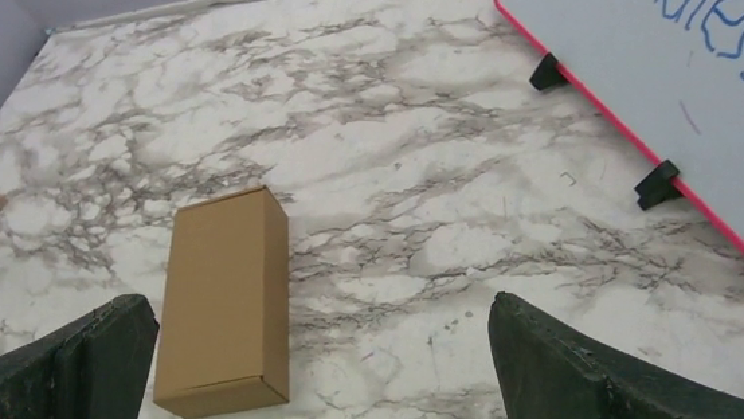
Can u tell how long the box @ (x=223, y=341) is
Answer in inches. Roughly is fine.
Answer:
about 7in
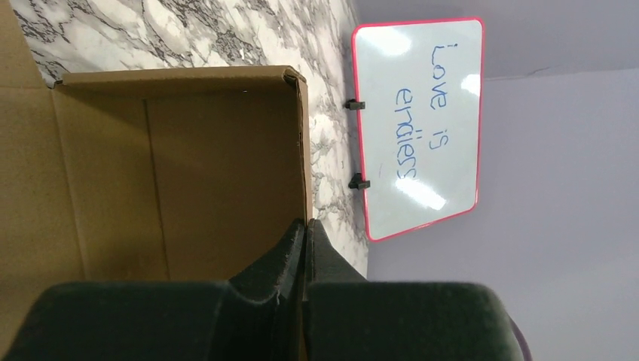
Can u tell how long the whiteboard @ (x=418, y=58) is
Answer in inches. Roughly is fine.
Answer:
about 16in
